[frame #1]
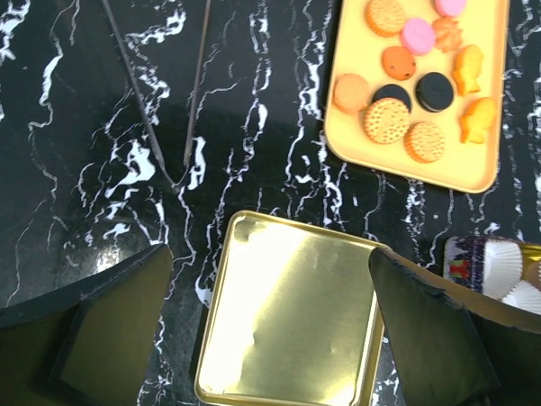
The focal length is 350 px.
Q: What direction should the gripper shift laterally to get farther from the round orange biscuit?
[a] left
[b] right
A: a
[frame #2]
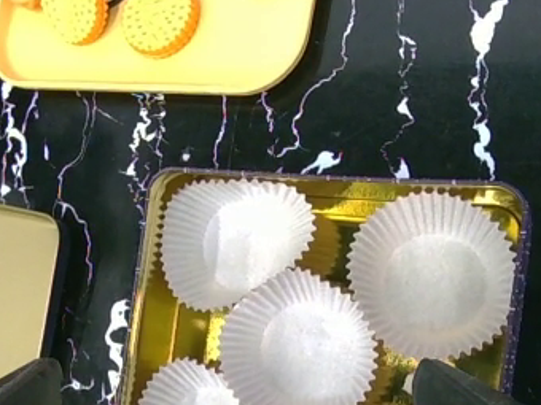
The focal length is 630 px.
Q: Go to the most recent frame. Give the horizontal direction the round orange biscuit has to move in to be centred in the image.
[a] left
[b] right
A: b
